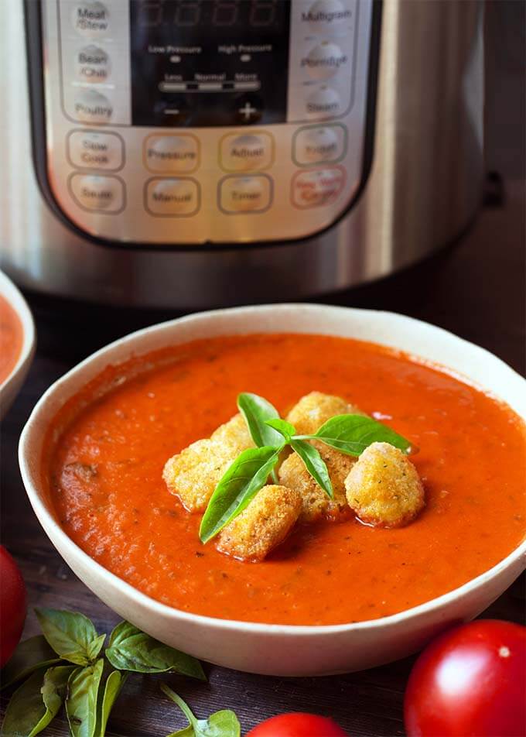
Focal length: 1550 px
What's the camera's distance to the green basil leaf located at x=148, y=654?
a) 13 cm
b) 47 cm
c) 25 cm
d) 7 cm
b)
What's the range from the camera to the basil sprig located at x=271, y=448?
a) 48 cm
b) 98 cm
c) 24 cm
a)
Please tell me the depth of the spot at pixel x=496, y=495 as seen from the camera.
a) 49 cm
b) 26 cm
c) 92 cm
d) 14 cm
a)
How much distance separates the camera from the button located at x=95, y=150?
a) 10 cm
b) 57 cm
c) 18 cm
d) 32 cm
b)
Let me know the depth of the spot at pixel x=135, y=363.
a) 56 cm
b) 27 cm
a)
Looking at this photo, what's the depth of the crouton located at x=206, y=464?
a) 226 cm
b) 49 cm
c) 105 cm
b)
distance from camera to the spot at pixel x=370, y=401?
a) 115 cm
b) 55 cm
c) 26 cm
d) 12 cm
b)
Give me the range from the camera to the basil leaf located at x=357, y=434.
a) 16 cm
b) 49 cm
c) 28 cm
b)
